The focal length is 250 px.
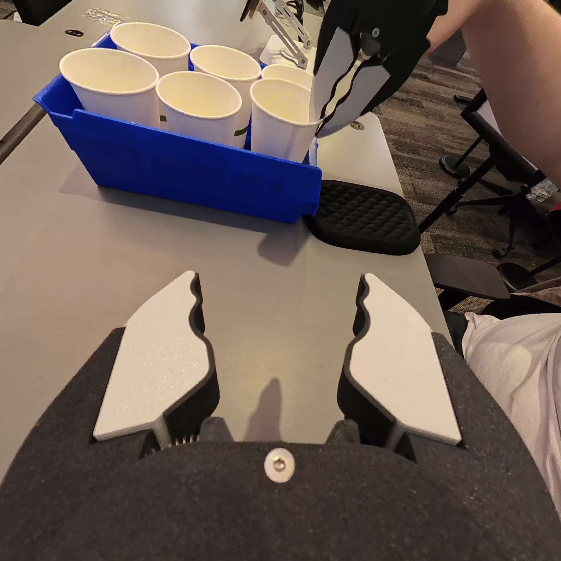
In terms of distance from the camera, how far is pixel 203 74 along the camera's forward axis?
0.996ft

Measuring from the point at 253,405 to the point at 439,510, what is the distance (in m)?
0.216

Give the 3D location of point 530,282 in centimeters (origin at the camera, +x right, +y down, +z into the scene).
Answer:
(141.1, 1.5, 142.3)

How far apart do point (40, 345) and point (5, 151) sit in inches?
10.97

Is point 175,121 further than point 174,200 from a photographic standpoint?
No

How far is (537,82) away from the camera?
0.889 ft

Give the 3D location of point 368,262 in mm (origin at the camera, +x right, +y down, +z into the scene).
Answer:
(125, -25, 362)

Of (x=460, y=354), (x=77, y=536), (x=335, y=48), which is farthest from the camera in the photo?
(x=460, y=354)

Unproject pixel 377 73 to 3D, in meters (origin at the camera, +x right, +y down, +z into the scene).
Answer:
(0.091, -0.193, 0.242)

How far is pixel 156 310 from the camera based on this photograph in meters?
0.095

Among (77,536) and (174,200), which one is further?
(174,200)

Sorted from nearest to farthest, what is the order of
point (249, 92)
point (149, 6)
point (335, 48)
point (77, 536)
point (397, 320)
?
point (77, 536) < point (397, 320) < point (335, 48) < point (249, 92) < point (149, 6)

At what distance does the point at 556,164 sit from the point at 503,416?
423 millimetres

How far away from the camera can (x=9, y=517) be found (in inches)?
1.74

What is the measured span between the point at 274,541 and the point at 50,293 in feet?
1.021

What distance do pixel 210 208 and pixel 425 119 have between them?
2.803 meters

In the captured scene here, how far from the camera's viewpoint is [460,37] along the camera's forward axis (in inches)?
121.11

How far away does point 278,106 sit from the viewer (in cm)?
32.4

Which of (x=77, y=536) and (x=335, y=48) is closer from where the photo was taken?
(x=77, y=536)

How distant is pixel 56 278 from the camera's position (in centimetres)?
26.1

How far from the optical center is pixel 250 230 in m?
0.347

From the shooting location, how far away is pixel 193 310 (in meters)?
0.095

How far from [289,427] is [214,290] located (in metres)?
0.161
